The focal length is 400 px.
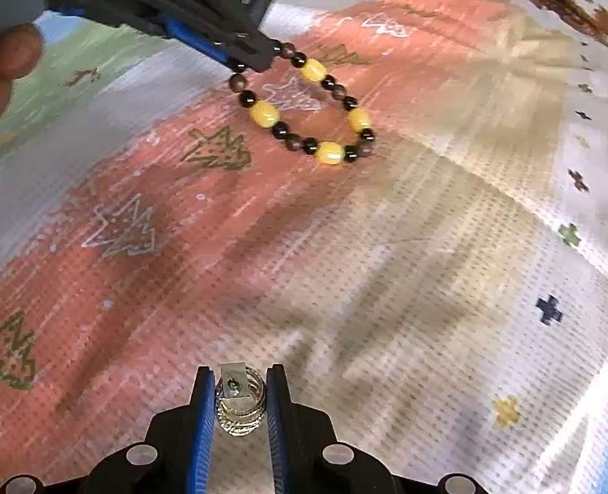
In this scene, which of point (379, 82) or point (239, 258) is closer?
point (239, 258)

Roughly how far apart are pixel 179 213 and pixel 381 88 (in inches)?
6.36

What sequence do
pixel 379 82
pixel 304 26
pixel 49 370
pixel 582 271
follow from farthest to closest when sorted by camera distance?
1. pixel 304 26
2. pixel 379 82
3. pixel 582 271
4. pixel 49 370

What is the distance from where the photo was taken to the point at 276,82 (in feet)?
0.812

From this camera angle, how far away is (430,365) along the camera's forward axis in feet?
0.512

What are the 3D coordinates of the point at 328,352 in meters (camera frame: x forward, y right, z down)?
(0.156, 0.010, 0.042)

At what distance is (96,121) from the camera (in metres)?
0.214

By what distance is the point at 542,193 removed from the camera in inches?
8.43

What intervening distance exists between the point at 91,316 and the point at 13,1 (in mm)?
130

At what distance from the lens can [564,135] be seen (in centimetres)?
25.4

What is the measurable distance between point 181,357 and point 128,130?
141 mm

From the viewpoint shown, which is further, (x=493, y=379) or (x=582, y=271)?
(x=582, y=271)

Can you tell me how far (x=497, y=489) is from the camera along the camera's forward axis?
0.129 meters

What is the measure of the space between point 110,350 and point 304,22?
0.941 feet

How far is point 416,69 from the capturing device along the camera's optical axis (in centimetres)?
27.2

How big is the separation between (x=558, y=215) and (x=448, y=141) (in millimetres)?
82

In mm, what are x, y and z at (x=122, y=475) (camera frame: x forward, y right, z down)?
(62, -35, 45)

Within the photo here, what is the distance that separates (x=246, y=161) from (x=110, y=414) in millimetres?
141

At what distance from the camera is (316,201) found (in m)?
0.196

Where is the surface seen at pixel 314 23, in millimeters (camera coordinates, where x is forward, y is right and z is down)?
(295, 15, -188)

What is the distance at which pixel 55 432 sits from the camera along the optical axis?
0.402ft

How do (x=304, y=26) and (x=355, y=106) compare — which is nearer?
(x=355, y=106)

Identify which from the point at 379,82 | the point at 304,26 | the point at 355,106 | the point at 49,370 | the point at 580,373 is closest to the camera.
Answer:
the point at 49,370
